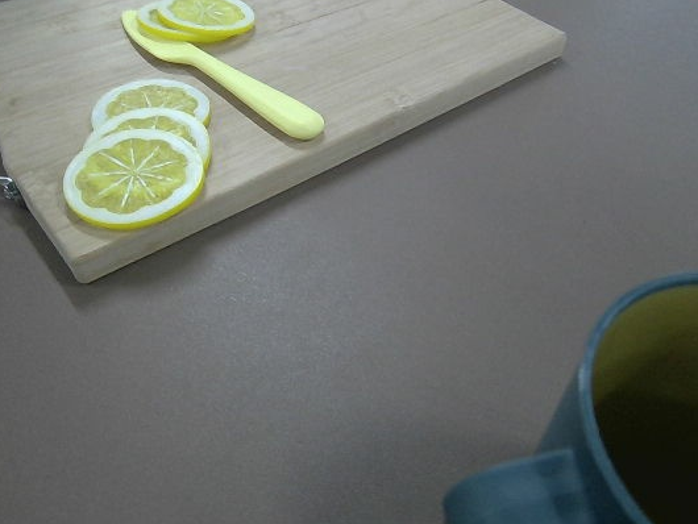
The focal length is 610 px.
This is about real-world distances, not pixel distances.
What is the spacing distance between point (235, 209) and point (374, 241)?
67 mm

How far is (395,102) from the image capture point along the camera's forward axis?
333mm

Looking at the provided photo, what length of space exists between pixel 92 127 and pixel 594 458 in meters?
0.27

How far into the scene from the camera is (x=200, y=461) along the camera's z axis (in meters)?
0.21

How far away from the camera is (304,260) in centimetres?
27.6

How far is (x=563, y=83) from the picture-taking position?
38.2 centimetres

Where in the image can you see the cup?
(689,450)

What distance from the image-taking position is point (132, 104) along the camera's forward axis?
31.4 cm

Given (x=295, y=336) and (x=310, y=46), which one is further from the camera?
(x=310, y=46)

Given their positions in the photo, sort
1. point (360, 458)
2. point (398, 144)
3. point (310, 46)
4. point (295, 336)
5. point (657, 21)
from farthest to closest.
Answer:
point (657, 21) > point (310, 46) > point (398, 144) > point (295, 336) > point (360, 458)

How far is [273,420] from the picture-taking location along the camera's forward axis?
0.22 meters

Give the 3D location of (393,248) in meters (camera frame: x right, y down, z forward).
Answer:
(0.020, -0.006, 0.282)

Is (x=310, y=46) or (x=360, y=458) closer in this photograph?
(x=360, y=458)

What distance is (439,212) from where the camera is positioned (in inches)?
11.80

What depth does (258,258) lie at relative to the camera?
0.904 ft

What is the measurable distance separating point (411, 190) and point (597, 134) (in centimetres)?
12.3

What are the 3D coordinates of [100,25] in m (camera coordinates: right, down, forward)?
(-0.151, -0.144, 0.377)

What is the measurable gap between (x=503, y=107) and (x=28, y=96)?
262mm
